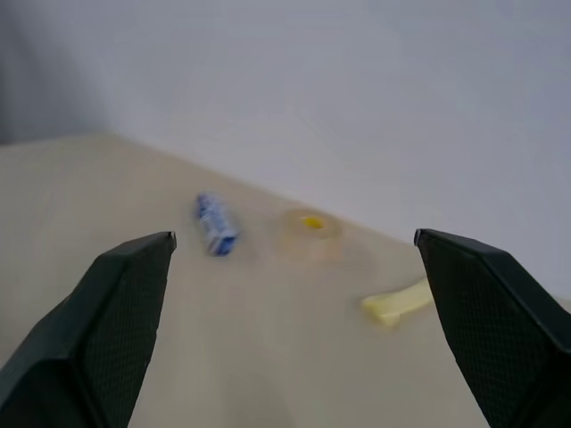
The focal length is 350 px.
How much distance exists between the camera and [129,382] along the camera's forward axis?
7.0 cm

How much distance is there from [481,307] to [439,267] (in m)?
0.019

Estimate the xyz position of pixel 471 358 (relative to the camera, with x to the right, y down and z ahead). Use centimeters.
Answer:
(4.0, 3.1, 7.4)

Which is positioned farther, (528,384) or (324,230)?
(324,230)

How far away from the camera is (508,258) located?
2.87 inches

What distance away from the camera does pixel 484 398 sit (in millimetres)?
70

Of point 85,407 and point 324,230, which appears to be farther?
point 324,230

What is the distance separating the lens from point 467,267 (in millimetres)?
76

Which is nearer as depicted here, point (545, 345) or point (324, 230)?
point (545, 345)

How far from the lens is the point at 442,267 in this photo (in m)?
0.087

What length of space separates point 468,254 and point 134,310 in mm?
72

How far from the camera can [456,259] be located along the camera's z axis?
8.0cm

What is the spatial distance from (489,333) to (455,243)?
22mm

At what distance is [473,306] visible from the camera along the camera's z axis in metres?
0.073

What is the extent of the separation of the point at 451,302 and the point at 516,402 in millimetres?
24

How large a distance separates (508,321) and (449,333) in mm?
21

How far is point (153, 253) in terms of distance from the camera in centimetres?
8.5

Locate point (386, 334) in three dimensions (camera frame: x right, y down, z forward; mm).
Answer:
(123, 140, 406)

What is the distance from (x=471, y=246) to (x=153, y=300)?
7.4cm

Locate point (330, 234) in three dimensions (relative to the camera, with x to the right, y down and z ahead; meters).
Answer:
(0.075, 0.031, 0.528)

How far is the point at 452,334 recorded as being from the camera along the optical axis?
8.1 centimetres
